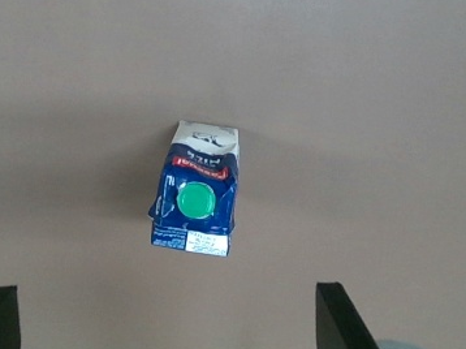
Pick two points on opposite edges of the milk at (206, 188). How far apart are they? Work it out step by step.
Actual span ~ 6.9 cm
Edge pixels: (160, 182), (235, 192)
Span in pixels = sqrt((235 - 160)**2 + (192 - 182)**2) = 76 px
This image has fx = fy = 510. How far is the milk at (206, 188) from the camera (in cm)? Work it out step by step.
Distance from the camera = focal length * actual span / span in pixels = 510 * 6.9 / 76 = 46.3 cm
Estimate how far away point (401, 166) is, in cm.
64.7
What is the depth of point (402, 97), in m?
0.634
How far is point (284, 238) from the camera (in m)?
0.666
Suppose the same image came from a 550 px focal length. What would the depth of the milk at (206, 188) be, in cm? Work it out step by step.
Distance from the camera = focal length * actual span / span in pixels = 550 * 6.9 / 76 = 49.9 cm
